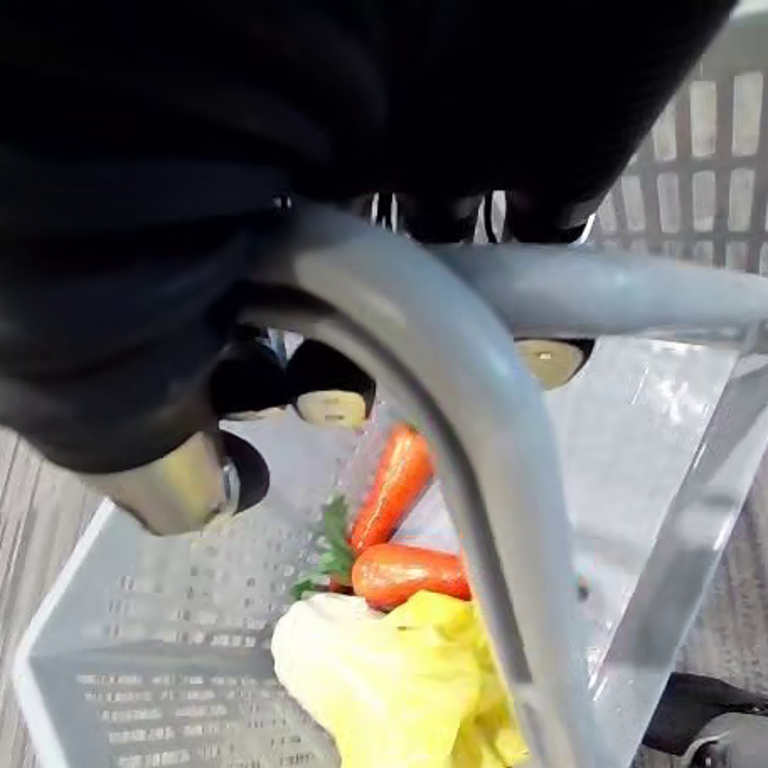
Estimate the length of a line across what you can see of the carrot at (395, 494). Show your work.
True size ≈ 3.2 cm
Opposite edges: (372, 485), (413, 502)
Apparent size = √((413 − 372)² + (502 − 485)²) = 44 px
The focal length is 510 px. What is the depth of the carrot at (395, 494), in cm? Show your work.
Distance = focal length × true size ÷ apparent size = 510 × 3.2 ÷ 44 = 37.1 cm
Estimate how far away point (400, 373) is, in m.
0.063
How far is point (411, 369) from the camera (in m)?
0.060
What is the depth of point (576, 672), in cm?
9.0
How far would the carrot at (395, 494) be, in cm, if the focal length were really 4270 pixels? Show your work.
Distance = focal length × true size ÷ apparent size = 4270 × 3.2 ÷ 44 = 310.5 cm
